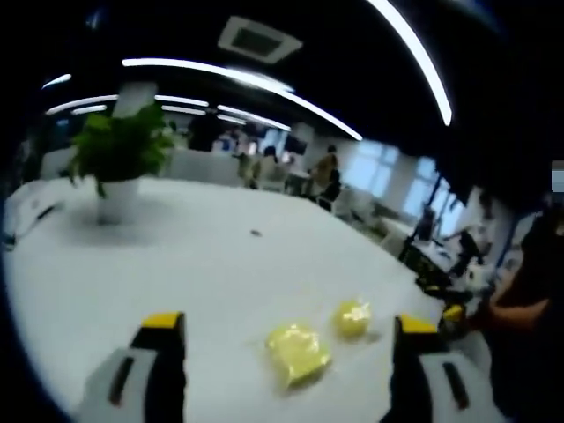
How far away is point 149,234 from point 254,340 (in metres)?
0.367

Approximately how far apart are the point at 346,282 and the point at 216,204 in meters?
0.565

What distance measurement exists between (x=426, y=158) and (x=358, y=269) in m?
4.400

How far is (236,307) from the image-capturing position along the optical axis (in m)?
0.304

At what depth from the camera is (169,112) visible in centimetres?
343.6

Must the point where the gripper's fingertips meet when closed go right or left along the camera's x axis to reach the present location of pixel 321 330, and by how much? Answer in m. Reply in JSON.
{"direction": "right", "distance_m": 0.063}

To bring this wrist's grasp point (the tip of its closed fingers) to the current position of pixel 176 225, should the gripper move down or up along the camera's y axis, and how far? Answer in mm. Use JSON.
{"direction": "up", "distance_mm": 59}

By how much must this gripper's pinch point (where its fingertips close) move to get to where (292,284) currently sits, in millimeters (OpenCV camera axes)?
(8, 83, 301)

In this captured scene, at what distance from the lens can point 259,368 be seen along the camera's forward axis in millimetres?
209

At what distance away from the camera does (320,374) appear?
222 mm

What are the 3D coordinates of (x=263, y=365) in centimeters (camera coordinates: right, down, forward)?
(-4.0, 20.2, 21.6)

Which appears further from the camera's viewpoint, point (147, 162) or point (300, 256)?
point (300, 256)

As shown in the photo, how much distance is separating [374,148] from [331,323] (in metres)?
5.153

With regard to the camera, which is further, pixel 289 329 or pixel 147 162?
pixel 147 162

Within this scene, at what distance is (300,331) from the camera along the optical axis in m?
0.254

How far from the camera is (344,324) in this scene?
30.8cm

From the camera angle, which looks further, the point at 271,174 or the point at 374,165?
the point at 374,165

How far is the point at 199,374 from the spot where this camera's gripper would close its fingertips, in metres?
0.189

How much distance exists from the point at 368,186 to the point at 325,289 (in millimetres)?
4680

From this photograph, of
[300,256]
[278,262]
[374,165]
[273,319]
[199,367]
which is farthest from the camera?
[374,165]

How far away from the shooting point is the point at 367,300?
1.486 ft

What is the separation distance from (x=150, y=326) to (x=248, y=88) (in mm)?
5206

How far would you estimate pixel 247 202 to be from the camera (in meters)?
0.861

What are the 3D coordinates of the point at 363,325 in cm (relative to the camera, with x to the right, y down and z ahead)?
(14.5, 19.3, 30.9)

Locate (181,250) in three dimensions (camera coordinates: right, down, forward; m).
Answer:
(-0.256, 0.054, 0.384)

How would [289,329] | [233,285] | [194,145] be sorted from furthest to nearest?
[194,145] > [233,285] > [289,329]

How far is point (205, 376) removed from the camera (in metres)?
0.166
